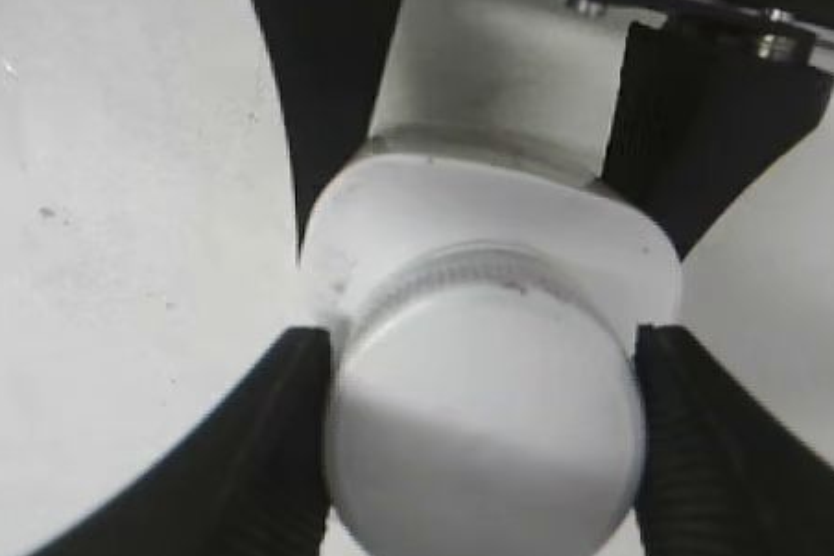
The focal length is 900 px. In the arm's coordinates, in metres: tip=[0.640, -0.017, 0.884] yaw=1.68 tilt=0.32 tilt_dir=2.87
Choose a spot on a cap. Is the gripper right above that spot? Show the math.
Cap: pixel (484, 438)
Spot straight below the gripper: (486, 399)
Offset right in the picture ≈ -0.004 m
Offset up in the picture ≈ 0.003 m
Picture right, in the arm's axes = (cos(yaw), sin(yaw)) = (cos(1.68), sin(1.68)) = (-0.109, 0.994)
Picture up, in the arm's axes = (-sin(yaw), cos(yaw)) = (-0.994, -0.109)
Move = offset right × picture right + offset up × picture up = -0.004 × (-0.109, 0.994) + 0.003 × (-0.994, -0.109) = (-0.003, -0.004) m
Target = tip + move = (0.640, -0.017) + (-0.003, -0.004) = (0.637, -0.021) m
Distance to move = √((-0.003)² + (-0.004)²) = 0.005 m
Lined up (within 0.02 m)? 0.005 < 0.02, so yes
